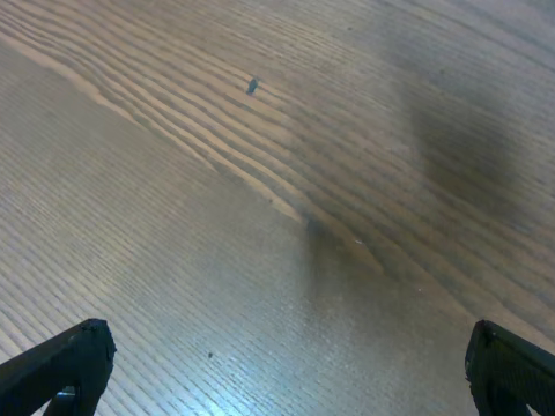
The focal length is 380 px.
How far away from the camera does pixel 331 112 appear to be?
0.915ft

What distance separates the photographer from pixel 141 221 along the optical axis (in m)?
0.270

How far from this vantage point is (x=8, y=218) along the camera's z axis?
0.927 feet

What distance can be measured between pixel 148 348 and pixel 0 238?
14.4 cm

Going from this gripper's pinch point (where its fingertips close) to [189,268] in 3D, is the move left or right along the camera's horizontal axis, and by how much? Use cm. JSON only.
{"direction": "left", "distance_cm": 6.1}

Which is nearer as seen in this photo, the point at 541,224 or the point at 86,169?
the point at 541,224

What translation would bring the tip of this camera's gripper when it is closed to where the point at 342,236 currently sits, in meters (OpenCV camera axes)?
(0.043, -0.015, 0.156)

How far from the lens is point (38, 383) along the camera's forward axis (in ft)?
0.241

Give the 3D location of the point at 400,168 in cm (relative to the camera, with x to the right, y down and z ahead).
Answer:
(8.6, -2.8, 26.0)

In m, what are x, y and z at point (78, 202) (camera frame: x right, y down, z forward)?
(-0.148, -0.004, 0.280)

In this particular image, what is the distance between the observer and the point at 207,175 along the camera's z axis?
0.903 feet

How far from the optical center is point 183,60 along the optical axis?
30.8cm

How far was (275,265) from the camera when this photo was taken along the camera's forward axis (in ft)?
0.822

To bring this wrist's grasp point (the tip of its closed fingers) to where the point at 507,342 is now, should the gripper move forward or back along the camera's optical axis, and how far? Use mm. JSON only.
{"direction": "back", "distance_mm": 18}

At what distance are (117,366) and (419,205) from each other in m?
0.225

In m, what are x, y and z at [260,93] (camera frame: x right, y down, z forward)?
(-0.013, -0.089, 0.290)

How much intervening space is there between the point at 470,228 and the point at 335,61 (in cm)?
15.8

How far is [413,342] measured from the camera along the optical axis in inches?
8.94

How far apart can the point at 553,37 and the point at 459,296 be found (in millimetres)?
211

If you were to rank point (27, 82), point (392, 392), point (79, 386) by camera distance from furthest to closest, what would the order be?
point (27, 82) > point (392, 392) > point (79, 386)

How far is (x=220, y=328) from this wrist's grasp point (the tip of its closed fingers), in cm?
15.8

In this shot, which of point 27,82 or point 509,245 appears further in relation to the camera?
point 27,82

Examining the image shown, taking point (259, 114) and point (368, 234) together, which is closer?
point (368, 234)

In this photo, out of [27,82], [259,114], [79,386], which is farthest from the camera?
[27,82]

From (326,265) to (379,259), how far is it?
1.37 inches

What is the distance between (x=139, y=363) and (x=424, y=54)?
30.0cm

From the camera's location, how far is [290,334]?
0.237 metres
